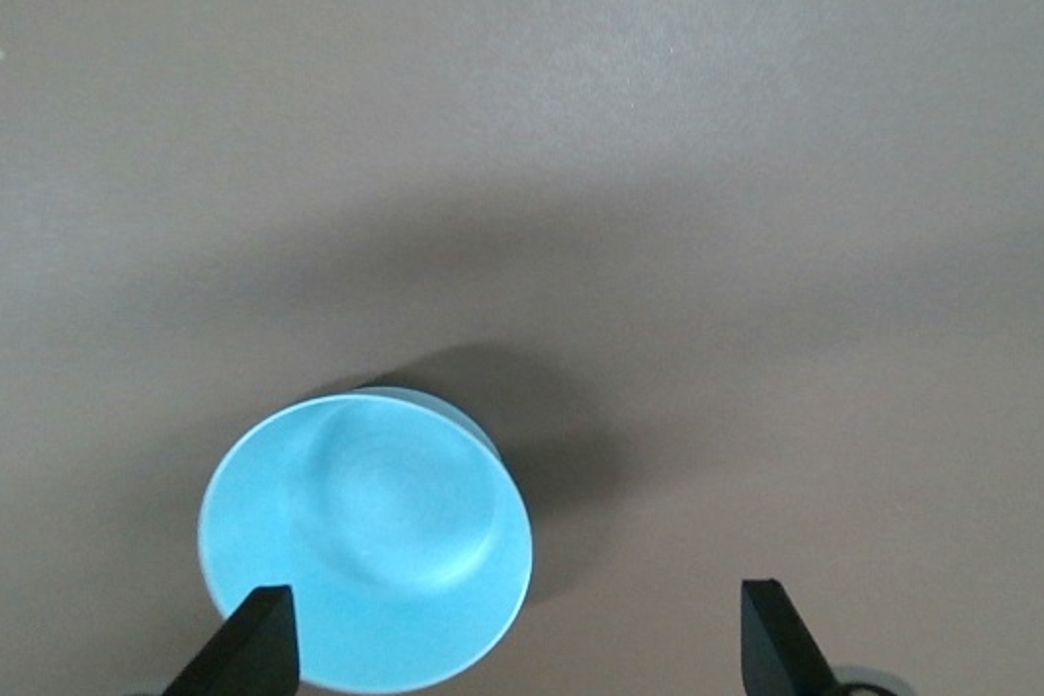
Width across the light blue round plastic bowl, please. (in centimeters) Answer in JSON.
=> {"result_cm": 11.9}
